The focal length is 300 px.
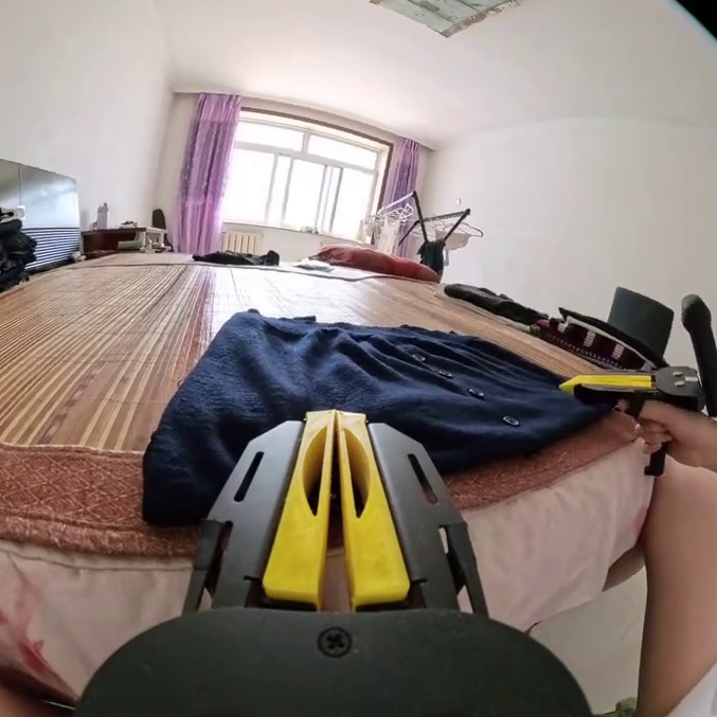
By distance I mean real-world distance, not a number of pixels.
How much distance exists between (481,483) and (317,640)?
0.231 m

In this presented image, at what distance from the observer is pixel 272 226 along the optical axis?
221.91 inches

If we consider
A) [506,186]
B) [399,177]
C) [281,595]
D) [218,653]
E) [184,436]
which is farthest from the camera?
[399,177]

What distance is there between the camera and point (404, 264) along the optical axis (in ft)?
7.772

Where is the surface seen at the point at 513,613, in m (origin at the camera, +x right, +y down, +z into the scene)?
(0.102, 0.150, 0.125)

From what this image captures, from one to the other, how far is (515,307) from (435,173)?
5.551m

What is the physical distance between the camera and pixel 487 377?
1.402ft

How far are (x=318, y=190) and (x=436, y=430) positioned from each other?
652.0 cm

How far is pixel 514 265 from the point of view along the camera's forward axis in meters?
4.122

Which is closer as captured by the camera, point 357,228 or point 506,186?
point 506,186

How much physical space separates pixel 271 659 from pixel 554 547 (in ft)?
0.813

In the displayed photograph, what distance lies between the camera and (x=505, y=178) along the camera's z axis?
3995 millimetres

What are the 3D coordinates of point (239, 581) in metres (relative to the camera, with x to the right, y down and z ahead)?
(-0.027, 0.051, 0.052)

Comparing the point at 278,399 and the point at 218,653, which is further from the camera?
the point at 278,399

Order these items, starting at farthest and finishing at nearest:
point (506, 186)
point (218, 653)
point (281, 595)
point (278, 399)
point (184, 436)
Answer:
point (506, 186) > point (278, 399) > point (184, 436) > point (281, 595) > point (218, 653)

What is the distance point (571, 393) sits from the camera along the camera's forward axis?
0.455 metres

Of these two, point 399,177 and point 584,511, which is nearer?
point 584,511

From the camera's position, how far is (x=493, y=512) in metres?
0.207

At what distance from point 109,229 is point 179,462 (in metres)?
3.605

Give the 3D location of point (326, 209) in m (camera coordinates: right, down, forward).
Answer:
(-0.601, -3.124, 5.896)

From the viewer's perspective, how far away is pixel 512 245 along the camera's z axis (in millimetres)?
4101

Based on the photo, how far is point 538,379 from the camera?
1.635 ft

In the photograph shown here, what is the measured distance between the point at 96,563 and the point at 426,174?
705.4 cm
